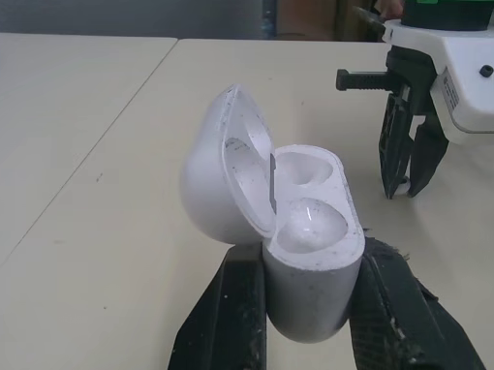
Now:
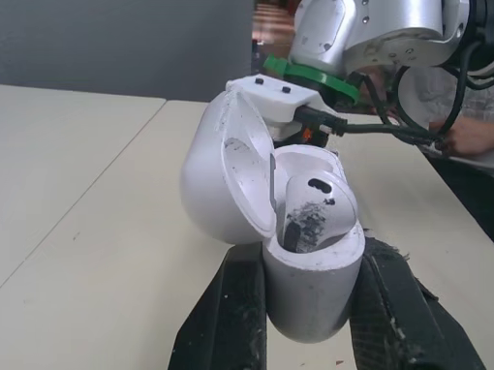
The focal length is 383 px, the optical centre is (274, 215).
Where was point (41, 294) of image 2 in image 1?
[63, 235]
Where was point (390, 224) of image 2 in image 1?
hidden
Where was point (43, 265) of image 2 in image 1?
[63, 208]
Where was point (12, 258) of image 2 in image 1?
[32, 201]
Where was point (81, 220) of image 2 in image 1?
[98, 162]
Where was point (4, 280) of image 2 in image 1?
[26, 222]
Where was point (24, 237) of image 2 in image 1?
[42, 181]
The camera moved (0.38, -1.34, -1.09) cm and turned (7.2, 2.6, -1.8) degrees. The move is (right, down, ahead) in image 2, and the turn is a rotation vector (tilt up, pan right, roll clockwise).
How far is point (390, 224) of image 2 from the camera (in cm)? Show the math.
Same point in image 1: hidden, so can't triangulate
Estimated depth ≈ 36.6 cm
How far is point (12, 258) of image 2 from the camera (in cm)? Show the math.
Same point in image 1: (32, 201)
Lens distortion: small
Without the rotation = (32, 201) rotated by (-7.2, -2.6, 1.8) degrees = (6, 241)
Shift in y = 241 − 258 = -17 px
Pixels from centre = 241 − 215 = 26 px
Depth = (focal length × move down − pixels from centre × move ahead) ÷ shift = (383 × (-1.34) − 26 × (-1.09)) ÷ (-17) = (-513.22 − (-28.34)) ÷ (-17) = -484.88 ÷ (-17) = 28.5 cm
